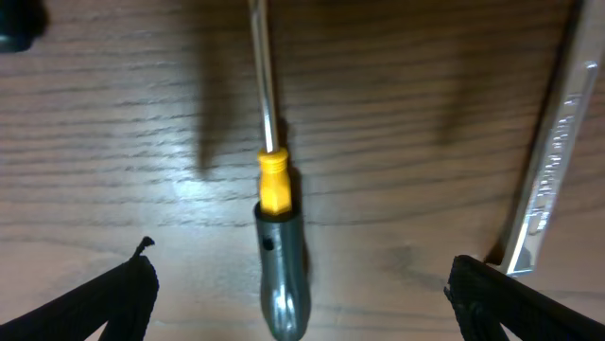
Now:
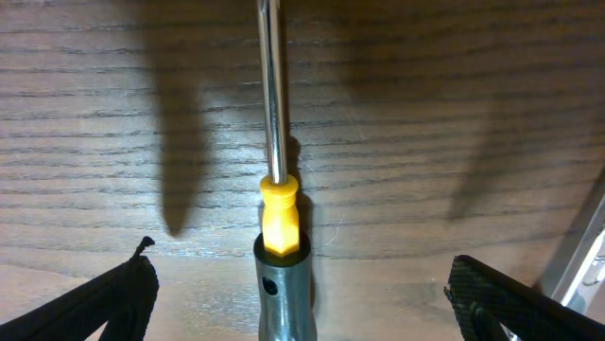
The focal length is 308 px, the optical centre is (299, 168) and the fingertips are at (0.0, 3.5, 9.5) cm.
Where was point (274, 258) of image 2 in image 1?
[270, 216]
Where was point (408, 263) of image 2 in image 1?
[385, 228]
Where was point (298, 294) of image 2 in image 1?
[291, 250]
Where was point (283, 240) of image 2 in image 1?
[277, 199]
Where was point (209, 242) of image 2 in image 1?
[216, 213]
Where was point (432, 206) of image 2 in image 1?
[401, 174]
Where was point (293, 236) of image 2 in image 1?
[285, 196]
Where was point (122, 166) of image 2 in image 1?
[145, 146]
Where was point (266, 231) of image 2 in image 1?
[262, 193]
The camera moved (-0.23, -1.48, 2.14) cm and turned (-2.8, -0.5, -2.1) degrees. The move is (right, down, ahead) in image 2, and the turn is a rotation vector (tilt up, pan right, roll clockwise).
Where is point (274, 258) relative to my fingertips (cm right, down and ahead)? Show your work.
Same point in image 1: (270, 216)
Lens distortion: small
Without the rotation = (270, 216) rotated by (2.8, 0.5, 2.1) degrees = (271, 200)
Shift in y = 200 - 258 = -58 px
Pixels from centre = 200 - 168 = 32 px
Depth = (focal length * move down - pixels from centre * move ahead) / shift = (308 * (-1.48) - 32 * 2.14) / (-58) = (-455.84 - 68.48) / (-58) = -524.32 / (-58) = 9.0 cm
Right of the camera = (x - centre x) * depth / focal length = (274 - 299) * 9.0 / 308 = -0.7 cm
Down from the camera = (y - centre y) * depth / focal length = (258 - 168) * 9.0 / 308 = 2.6 cm
Offset = (right, down, depth) - fingertips = (-0.7, 2.6, 9.0) - (0.0, 3.5, 9.5) = (-0.7, -0.9, -0.5) cm
Between the fingers? yes
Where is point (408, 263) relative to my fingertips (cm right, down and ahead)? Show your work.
Same point in image 1: (385, 228)
Lens distortion: small
Without the rotation = (385, 228) rotated by (2.8, 0.5, 2.1) degrees = (385, 216)
Shift in y = 216 - 263 = -47 px
Pixels from centre = 216 - 168 = 48 px
Depth = (focal length * move down - pixels from centre * move ahead) / shift = (308 * (-1.48) - 48 * 2.14) / (-47) = (-455.84 - 102.72) / (-47) = -558.56 / (-47) = 11.9 cm
Right of the camera = (x - centre x) * depth / focal length = (408 - 299) * 11.9 / 308 = 4.2 cm
Down from the camera = (y - centre y) * depth / focal length = (263 - 168) * 11.9 / 308 = 3.7 cm
Offset = (right, down, depth) - fingertips = (4.2, 3.7, 11.9) - (0.0, 3.5, 9.5) = (4.2, 0.2, 2.4) cm
Between the fingers? no
